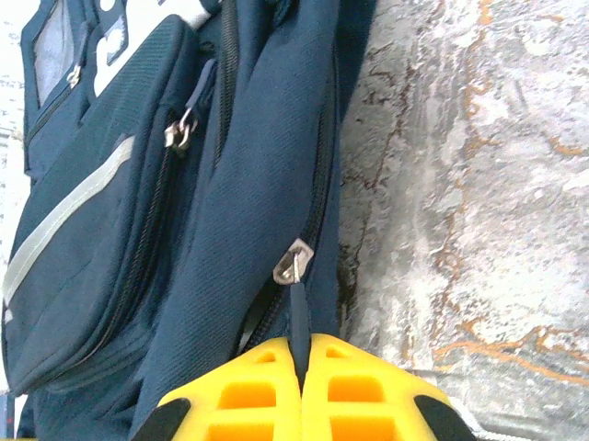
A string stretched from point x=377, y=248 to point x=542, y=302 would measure 0.06 m.
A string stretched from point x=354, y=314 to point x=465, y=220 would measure 0.06 m.
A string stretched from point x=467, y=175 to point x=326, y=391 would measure 0.10 m.
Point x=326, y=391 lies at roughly 0.07 m from the camera.
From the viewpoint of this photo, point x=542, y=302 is 0.12 m away.
